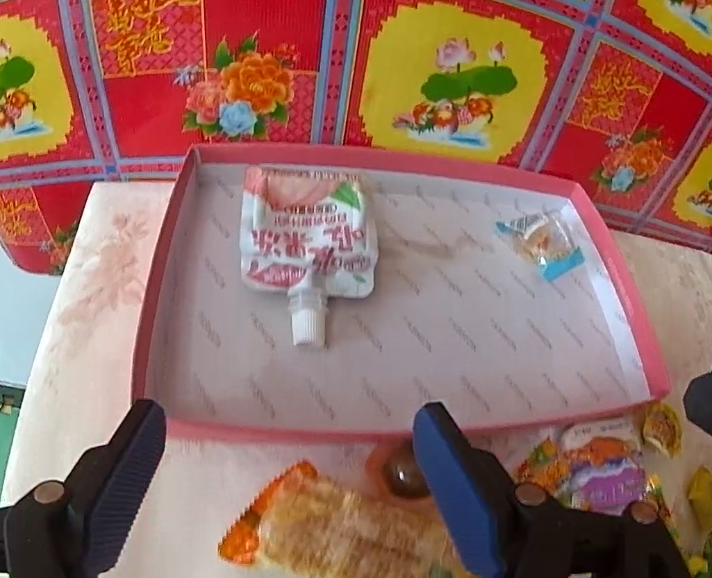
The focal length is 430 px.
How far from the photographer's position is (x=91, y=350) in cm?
17.6

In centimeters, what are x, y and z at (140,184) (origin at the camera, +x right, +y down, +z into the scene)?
(-14.3, -7.2, 25.3)

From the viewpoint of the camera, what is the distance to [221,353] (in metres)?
0.192

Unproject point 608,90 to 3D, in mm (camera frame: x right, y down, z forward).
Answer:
(175, -130, 225)

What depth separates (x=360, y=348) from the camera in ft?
0.683

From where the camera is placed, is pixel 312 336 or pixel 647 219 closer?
pixel 312 336

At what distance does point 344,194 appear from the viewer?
220 millimetres

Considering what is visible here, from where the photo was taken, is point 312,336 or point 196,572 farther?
point 312,336

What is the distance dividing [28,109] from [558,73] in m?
0.337

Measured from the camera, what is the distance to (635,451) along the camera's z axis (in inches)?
7.24

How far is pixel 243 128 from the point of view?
24.0 cm

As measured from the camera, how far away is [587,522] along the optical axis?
0.069 metres

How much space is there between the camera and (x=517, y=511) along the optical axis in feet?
0.235

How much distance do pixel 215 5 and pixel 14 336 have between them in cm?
48.9

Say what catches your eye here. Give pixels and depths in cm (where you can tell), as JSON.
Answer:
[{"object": "red floral cloth", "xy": [305, 30], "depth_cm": 19.5}, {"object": "dark round sweet", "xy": [402, 474], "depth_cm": 16.4}, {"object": "orange wrapped bar", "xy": [353, 544], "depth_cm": 13.6}, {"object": "pink-rimmed tray", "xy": [160, 308], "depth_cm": 18.5}, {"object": "purple packet", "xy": [603, 481], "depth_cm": 17.0}, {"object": "small clear candy packet", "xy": [541, 242]}]

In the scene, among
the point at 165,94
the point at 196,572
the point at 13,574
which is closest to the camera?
the point at 13,574

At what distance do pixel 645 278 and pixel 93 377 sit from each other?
39.1cm

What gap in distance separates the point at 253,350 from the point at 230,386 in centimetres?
2.1
